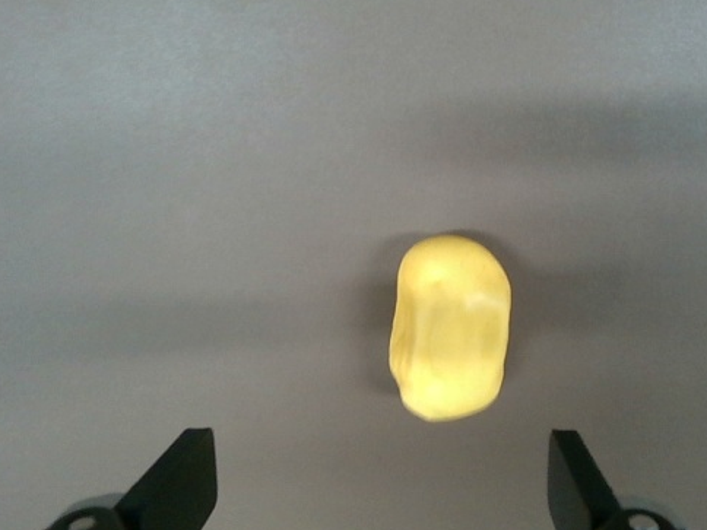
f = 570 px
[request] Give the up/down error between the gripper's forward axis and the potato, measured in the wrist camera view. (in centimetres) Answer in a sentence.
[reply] That's 2.4 centimeters up, gripper frame.
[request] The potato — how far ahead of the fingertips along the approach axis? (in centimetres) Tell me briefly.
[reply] Approx. 7.7 centimeters.
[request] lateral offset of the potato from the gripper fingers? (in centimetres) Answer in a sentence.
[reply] That's 2.4 centimeters to the right.
